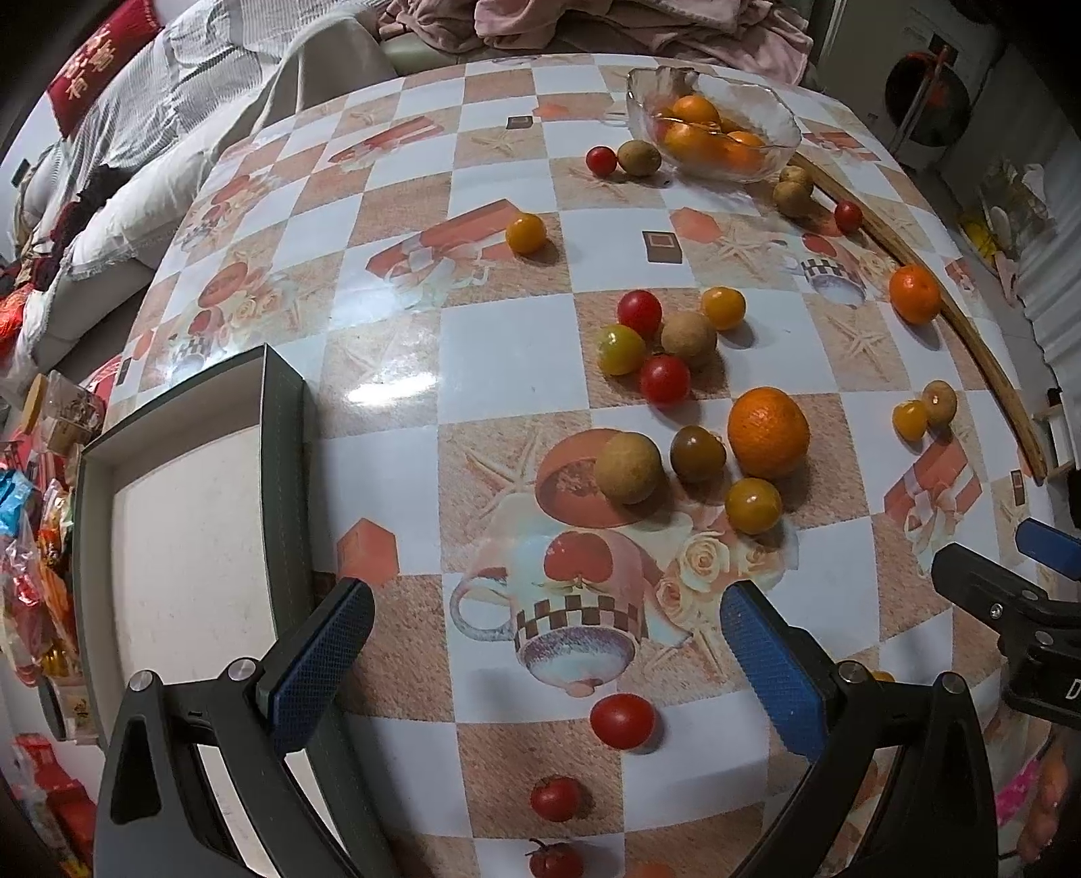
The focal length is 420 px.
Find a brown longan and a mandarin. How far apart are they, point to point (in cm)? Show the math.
Brown longan: at (627, 467), depth ≈ 14.8 cm
Mandarin: at (769, 432), depth ≈ 14.0 cm
Difference in the image plane ≈ 5.6 cm
Depth difference = 14.8 - 14.0 = 0.8 cm
Distance = sqrt(difference in the image plane^2 + depth difference^2) = sqrt(5.6^2 + 0.8^2) = 5.7 cm
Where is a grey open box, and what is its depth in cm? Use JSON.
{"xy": [284, 473], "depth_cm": 15.4}
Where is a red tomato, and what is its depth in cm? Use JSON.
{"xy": [622, 721], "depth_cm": 12.6}
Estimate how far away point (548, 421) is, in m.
0.18
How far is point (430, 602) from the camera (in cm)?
15.9
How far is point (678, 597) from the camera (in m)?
0.15
